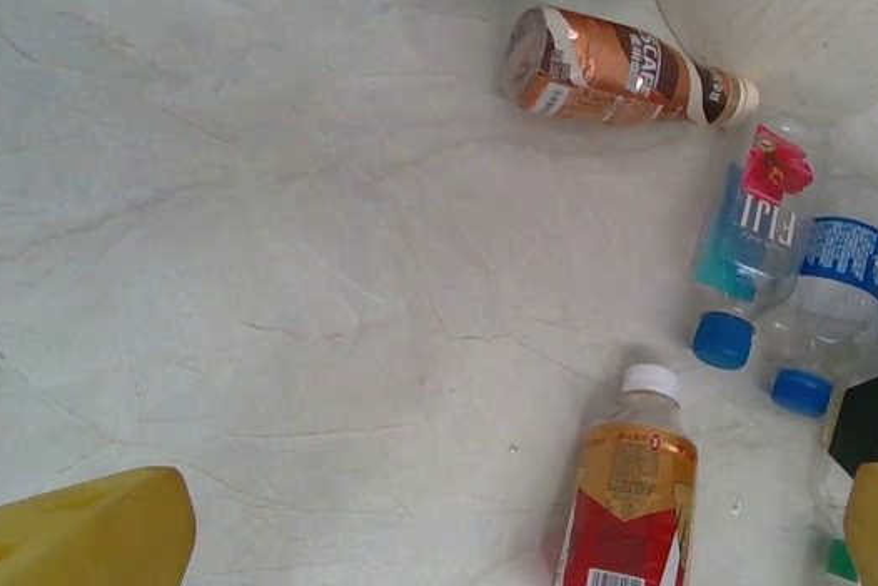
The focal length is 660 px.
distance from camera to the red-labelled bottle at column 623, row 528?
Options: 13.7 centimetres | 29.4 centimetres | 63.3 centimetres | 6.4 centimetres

29.4 centimetres

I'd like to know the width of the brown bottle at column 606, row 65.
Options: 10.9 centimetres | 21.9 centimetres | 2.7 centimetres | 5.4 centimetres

5.4 centimetres

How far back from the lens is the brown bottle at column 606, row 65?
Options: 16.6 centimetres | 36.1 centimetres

36.1 centimetres

